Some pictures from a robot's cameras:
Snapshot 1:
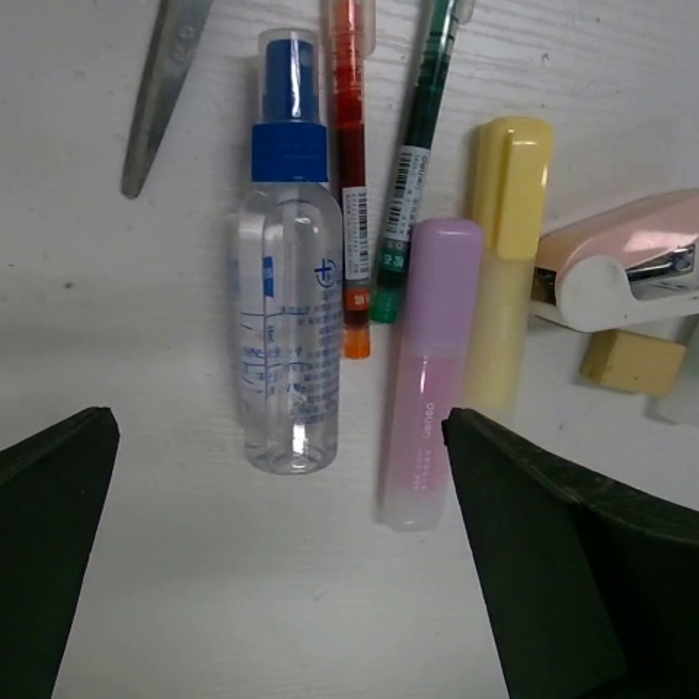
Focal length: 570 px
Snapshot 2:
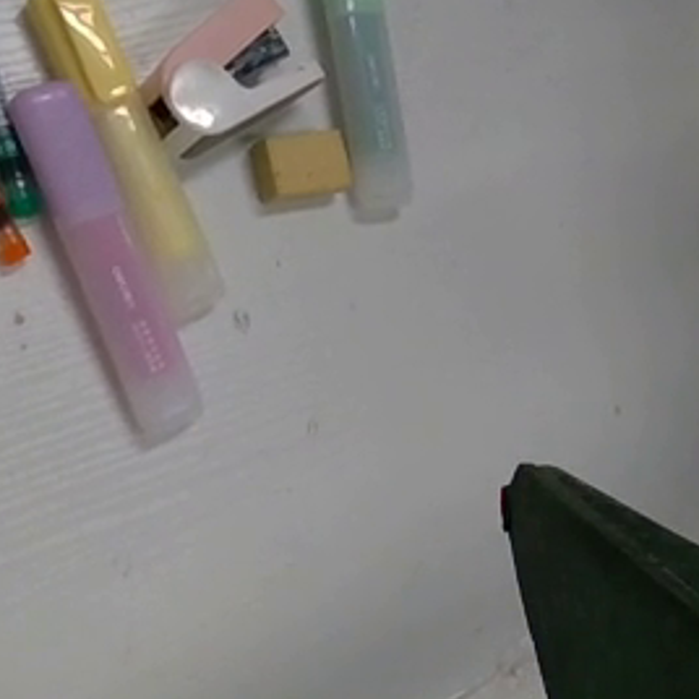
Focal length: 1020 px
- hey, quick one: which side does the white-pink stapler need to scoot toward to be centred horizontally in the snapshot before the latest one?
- Left.
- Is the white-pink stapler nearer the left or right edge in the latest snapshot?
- Left.
